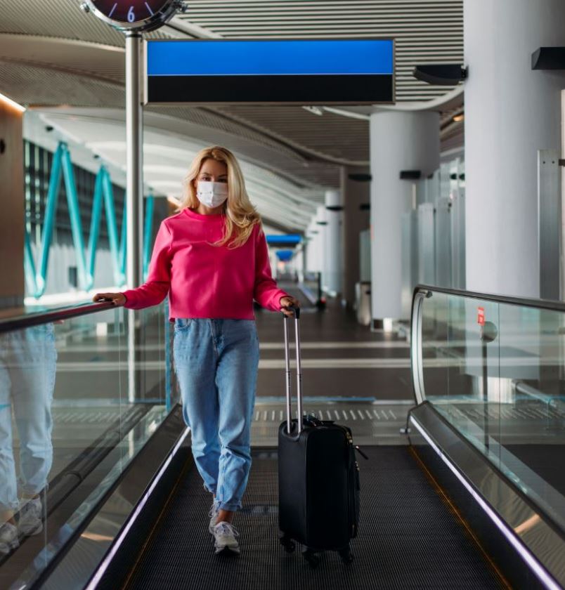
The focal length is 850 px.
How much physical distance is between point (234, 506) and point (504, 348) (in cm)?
142

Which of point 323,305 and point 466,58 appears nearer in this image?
point 466,58

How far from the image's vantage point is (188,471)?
16.9 ft

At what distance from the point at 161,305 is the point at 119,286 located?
3785 cm

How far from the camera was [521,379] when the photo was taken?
12.8ft

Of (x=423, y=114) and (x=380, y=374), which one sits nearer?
(x=380, y=374)

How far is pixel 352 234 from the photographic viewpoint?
2402 centimetres

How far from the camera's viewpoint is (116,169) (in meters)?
39.1

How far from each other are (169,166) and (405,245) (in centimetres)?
2676

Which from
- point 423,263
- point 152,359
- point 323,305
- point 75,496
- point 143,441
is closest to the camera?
point 75,496

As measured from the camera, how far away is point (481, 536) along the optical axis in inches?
145

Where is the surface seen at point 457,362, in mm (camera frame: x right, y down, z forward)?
(1068, 415, 5219)

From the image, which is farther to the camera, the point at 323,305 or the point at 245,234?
the point at 323,305

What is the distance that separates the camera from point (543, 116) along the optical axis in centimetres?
709

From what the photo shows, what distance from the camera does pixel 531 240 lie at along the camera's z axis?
7.20 meters

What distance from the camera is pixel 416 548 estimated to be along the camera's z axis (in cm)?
370

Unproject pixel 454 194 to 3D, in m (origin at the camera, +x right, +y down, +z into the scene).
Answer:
(2.30, -1.35, 11.43)

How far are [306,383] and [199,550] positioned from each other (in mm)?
5434

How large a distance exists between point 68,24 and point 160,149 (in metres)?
19.7

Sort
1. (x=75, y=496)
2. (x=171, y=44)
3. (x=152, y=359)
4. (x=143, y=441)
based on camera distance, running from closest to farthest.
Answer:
1. (x=75, y=496)
2. (x=143, y=441)
3. (x=152, y=359)
4. (x=171, y=44)

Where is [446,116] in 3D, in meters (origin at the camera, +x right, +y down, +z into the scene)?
(3.25, -3.54, 16.91)

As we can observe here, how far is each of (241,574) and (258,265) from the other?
1.32 m

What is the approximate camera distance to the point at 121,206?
46.4 metres
